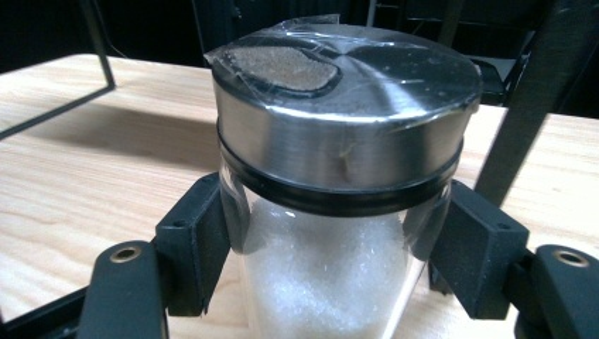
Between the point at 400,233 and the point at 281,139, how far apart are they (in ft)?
0.112

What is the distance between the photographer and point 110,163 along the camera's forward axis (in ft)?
1.003

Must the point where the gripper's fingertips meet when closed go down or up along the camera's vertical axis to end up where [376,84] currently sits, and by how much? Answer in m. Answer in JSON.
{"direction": "up", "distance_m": 0.024}

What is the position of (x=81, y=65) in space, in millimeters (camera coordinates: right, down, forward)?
(-398, -189, 556)

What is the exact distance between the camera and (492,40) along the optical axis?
3.741 feet

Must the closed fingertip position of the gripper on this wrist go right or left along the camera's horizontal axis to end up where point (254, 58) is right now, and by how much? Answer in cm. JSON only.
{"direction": "left", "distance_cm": 1.9}

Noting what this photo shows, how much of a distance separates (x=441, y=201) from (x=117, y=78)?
22.55 inches

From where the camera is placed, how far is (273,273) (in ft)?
0.244

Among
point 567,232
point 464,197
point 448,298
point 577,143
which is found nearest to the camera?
point 464,197

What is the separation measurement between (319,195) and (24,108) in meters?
0.509

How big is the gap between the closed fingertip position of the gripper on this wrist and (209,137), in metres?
0.271

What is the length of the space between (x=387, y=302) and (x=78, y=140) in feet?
1.249

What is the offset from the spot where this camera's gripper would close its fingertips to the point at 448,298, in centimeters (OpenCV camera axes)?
(8.7, 7.6, 8.3)

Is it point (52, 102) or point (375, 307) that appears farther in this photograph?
point (52, 102)

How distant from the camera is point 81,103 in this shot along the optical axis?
0.420 m

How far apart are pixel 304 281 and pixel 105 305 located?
0.131ft

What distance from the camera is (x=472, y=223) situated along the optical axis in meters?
0.076

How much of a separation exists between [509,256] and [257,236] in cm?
5.9

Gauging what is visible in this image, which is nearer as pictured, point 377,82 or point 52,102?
point 377,82

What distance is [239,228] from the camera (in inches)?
3.06

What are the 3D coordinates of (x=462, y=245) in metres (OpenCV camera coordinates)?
(0.043, 0.020, 0.080)

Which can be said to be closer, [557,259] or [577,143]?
[557,259]

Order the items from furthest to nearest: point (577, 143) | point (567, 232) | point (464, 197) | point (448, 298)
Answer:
point (577, 143) > point (567, 232) > point (448, 298) > point (464, 197)

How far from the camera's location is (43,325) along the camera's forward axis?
6.3 cm

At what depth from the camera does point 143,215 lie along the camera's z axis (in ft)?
0.811

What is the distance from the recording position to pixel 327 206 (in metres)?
0.061

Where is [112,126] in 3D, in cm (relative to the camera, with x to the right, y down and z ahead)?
(-22.7, -5.2, 37.1)
